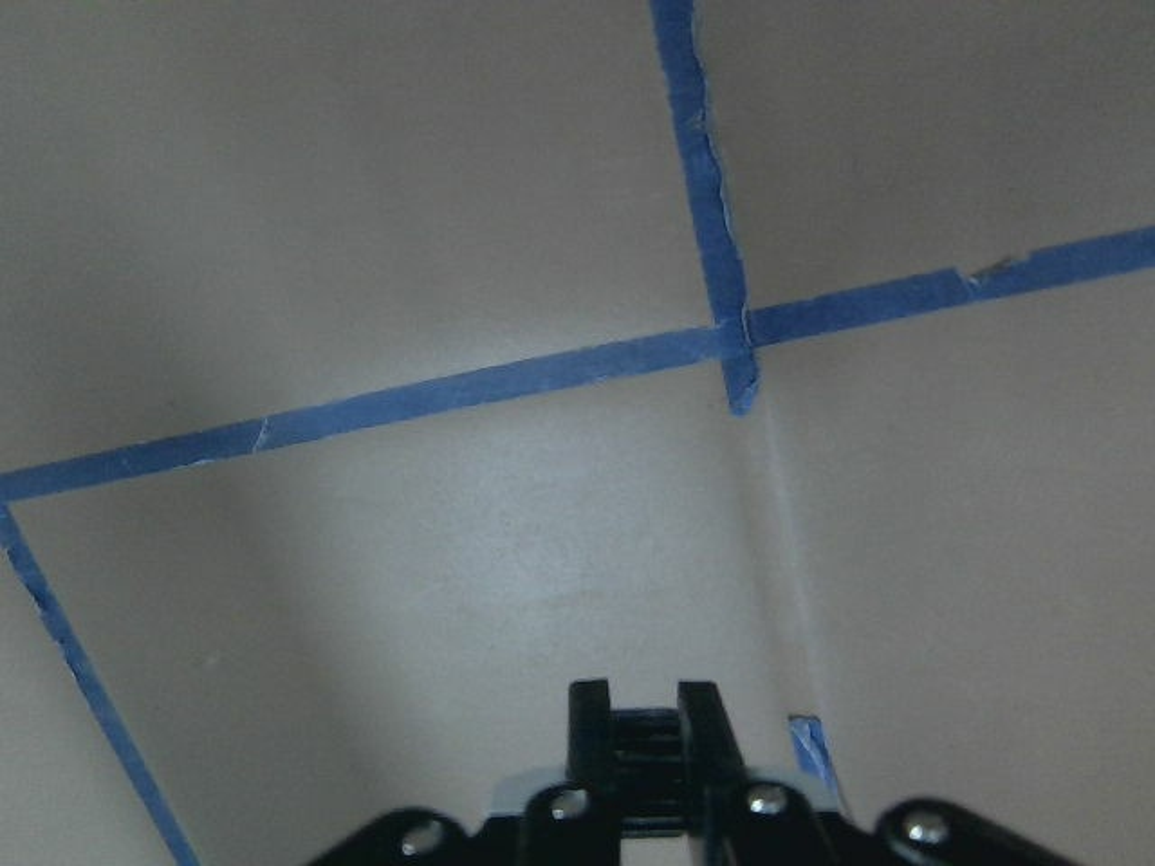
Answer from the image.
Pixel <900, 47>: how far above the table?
0 inches

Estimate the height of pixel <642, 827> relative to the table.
4 inches

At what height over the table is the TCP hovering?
3 inches

